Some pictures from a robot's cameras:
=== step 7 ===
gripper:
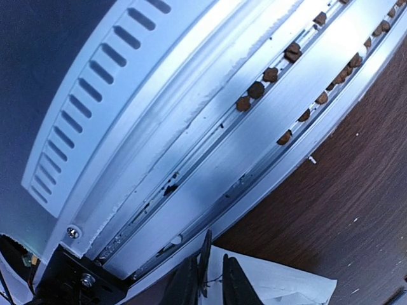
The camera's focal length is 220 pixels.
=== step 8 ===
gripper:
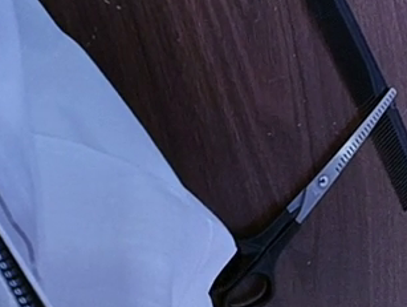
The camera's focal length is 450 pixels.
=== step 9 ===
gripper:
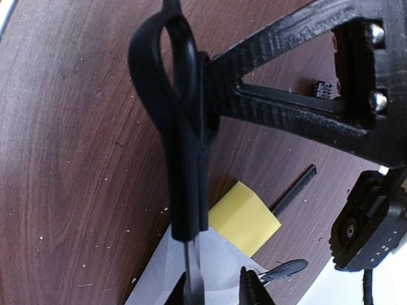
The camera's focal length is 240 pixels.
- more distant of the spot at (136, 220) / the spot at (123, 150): spot at (136, 220)
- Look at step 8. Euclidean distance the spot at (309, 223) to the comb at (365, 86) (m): 0.081
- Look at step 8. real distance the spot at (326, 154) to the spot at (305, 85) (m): 0.041
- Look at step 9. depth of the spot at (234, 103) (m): 0.083
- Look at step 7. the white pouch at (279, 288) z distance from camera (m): 0.113
